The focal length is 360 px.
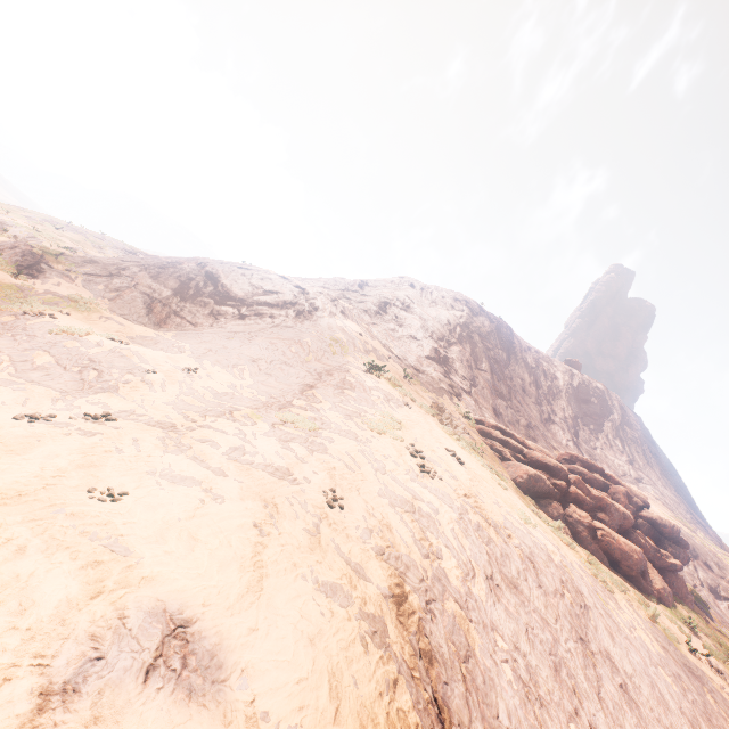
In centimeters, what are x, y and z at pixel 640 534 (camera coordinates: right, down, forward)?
(1451, 894, 1914)

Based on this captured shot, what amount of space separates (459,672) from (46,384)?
10.6m

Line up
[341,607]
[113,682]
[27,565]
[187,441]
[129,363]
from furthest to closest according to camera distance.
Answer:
[129,363] → [187,441] → [341,607] → [27,565] → [113,682]

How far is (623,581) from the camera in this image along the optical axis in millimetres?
15695

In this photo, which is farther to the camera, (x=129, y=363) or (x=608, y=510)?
(x=608, y=510)

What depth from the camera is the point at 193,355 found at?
1380 cm

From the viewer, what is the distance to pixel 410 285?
38.8m

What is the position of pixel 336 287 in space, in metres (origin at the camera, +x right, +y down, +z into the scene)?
(-2.82, -7.77, 36.81)

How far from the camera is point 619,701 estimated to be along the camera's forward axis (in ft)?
25.0

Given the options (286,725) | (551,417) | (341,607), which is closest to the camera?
(286,725)

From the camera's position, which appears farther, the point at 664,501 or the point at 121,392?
the point at 664,501

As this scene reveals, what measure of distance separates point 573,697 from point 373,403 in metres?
9.07

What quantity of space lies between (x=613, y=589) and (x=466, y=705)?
1053cm

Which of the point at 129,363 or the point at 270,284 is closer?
the point at 129,363

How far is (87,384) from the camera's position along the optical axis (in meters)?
9.38

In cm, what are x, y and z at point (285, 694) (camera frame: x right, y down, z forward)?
(-77, 322, 355)

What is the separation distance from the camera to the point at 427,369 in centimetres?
2656

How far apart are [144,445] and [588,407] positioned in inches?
2374

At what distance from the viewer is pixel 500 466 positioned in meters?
18.2

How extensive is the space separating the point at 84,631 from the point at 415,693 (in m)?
3.76

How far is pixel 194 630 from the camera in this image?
366 cm

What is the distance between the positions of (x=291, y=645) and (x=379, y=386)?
11.7 meters

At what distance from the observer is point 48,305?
13.3 m
